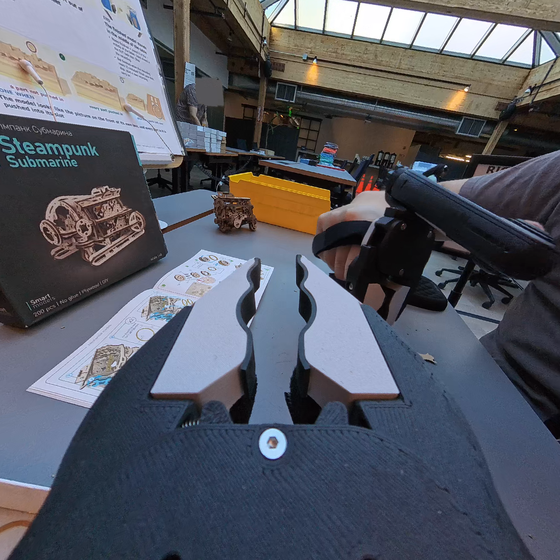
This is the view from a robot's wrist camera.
1. The surface at [115, 354] or the surface at [382, 221]: which one is farther away from the camera?
surface at [115, 354]
2. The surface at [448, 252] or the surface at [233, 190]: which one is farther away from the camera?
surface at [233, 190]
3. The surface at [552, 4] or the surface at [374, 300]: which one is farther away from the camera?
surface at [552, 4]
4. distance camera the surface at [78, 154]
[mm] Leave out the unit.
246
5. Let me check the distance from the surface at [115, 354] to the surface at [233, 190]. [mm] Leave out the unit.
530
6. need distance the surface at [374, 300] to the surface at [448, 252]
[mm] Leave out the unit.
387
7. From the surface at [552, 4], how far is the surface at [78, 154]? [mm] Leave out the unit.
6118
